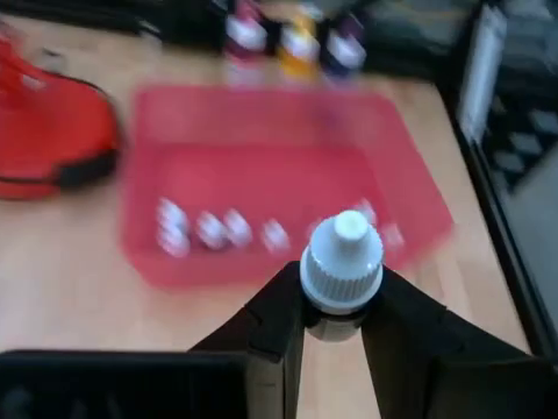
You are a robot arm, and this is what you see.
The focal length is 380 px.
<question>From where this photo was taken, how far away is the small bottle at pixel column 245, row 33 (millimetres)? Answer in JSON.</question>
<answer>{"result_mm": 375}</answer>
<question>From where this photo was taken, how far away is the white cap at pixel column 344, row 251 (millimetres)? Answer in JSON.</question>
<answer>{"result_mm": 74}</answer>
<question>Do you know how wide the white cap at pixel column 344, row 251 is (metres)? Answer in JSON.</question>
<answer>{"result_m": 0.020}</answer>
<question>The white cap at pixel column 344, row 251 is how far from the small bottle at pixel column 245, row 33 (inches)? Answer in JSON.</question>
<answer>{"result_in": 14.1}</answer>
